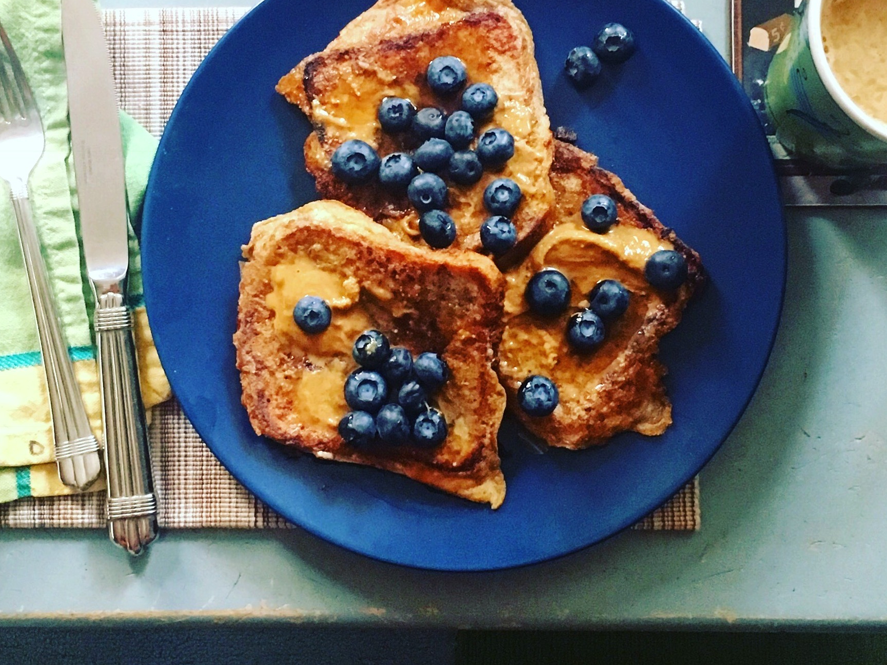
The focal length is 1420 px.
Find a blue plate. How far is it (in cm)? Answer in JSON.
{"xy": [615, 120], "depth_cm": 59.9}
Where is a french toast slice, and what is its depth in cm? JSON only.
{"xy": [629, 338], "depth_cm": 58.1}
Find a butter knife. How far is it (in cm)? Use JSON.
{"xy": [107, 269], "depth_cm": 58.8}
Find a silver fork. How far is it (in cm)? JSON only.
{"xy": [17, 165], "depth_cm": 59.6}
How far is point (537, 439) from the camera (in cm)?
58.5
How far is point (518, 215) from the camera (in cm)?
57.1
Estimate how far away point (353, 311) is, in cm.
57.2
